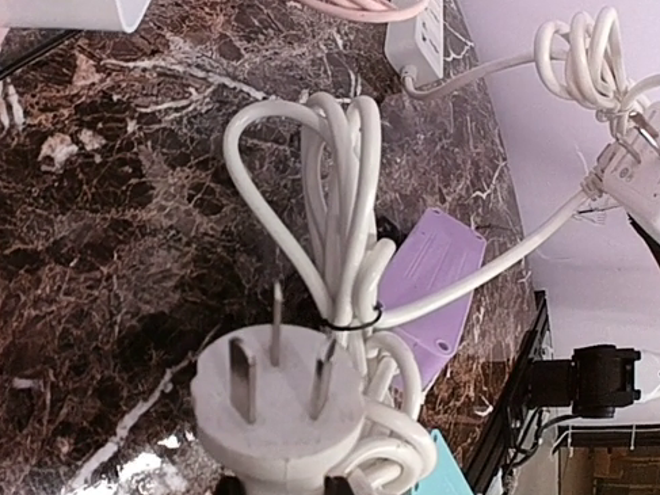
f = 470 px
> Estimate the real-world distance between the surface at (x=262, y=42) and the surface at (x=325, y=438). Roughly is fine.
About 23cm
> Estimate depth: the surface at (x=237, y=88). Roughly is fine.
About 22cm
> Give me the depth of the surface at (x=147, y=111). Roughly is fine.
About 18cm
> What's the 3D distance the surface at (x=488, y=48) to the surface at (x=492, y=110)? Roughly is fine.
About 13cm
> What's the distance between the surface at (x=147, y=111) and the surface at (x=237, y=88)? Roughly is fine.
About 6cm
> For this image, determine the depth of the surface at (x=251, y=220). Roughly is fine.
About 22cm
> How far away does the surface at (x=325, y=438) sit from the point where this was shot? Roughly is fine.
About 8cm
